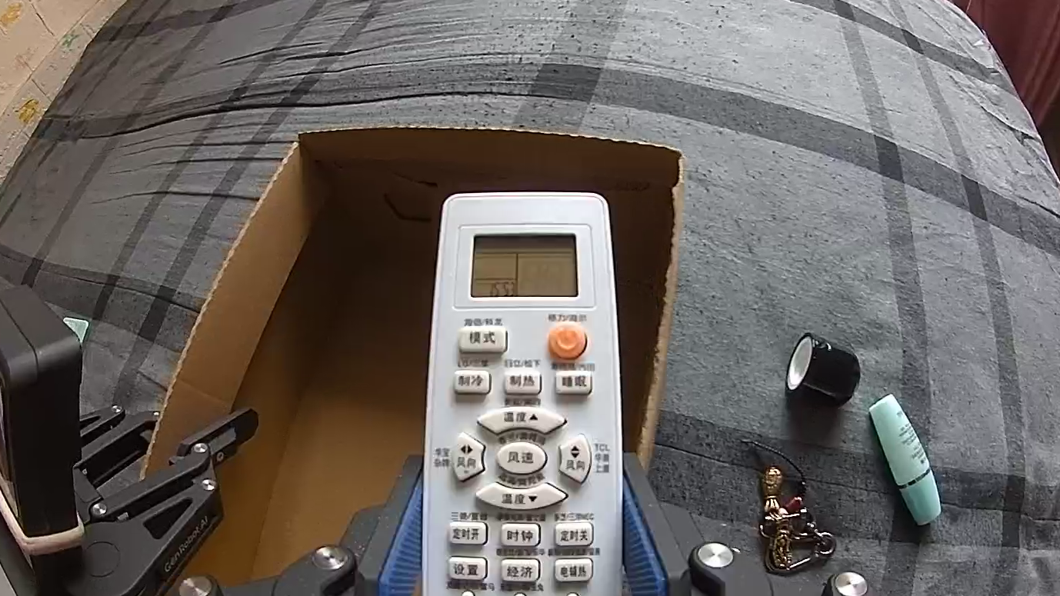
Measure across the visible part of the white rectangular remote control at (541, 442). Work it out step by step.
True span ≈ 4.5 cm
Endpoints: (426, 441), (621, 443)
Apparent span = √((621 - 426)² + (443 - 441)²) = 195 px
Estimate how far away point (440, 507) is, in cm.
10.2
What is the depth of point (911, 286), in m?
0.262
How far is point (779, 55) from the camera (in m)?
0.366
